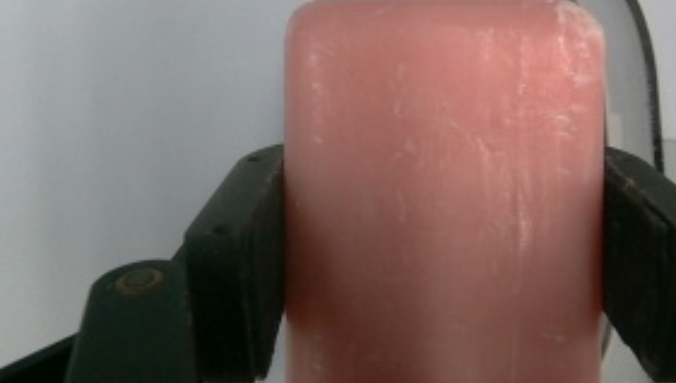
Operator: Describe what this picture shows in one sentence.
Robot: A pink, rounded rectangular block with pale scuff marks is held between two dark gripper fingers in front of a pale surface.
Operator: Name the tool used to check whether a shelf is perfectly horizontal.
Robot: A spirit level
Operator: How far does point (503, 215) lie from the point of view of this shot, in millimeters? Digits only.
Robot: 79
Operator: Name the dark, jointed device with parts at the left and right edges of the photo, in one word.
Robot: Gripper
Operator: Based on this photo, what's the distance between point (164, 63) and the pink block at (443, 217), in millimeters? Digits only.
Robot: 129
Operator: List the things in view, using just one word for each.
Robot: Block, gripper
